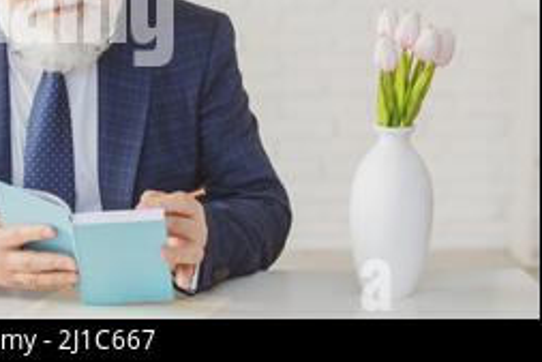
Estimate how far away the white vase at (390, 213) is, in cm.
247.0
